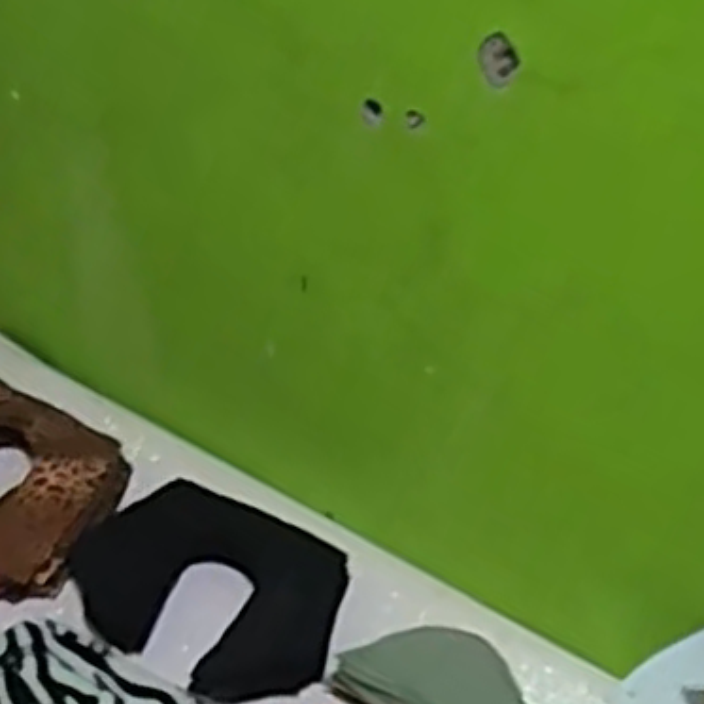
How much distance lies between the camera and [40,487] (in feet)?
2.461

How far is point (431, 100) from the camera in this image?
1.951 ft

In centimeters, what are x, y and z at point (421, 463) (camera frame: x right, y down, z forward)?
(4.2, 6.8, 72.6)

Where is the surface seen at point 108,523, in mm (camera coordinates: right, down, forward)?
(-155, 109, 746)

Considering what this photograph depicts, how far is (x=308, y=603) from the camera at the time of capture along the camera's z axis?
708mm

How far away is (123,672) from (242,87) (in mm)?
333

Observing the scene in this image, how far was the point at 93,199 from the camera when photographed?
2.518 ft

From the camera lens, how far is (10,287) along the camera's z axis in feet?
2.832

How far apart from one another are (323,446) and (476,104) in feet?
0.870

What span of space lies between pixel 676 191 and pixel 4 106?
0.426m

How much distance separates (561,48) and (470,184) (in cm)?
8.0

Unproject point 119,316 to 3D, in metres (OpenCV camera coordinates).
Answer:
(-0.157, -0.024, 0.808)

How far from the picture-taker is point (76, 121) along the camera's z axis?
2.423ft

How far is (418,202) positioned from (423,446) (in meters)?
0.158

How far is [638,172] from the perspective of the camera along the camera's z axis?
0.567 m

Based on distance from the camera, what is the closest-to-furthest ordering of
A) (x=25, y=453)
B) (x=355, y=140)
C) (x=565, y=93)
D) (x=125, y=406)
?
(x=565, y=93) < (x=355, y=140) < (x=25, y=453) < (x=125, y=406)

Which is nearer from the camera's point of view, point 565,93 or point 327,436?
point 565,93

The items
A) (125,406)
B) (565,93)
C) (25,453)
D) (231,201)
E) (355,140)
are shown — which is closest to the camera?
(565,93)

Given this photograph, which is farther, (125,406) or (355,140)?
(125,406)

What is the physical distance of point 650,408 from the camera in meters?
0.622

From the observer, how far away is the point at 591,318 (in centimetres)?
61.3

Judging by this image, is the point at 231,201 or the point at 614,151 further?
the point at 231,201

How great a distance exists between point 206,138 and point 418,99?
0.147 meters
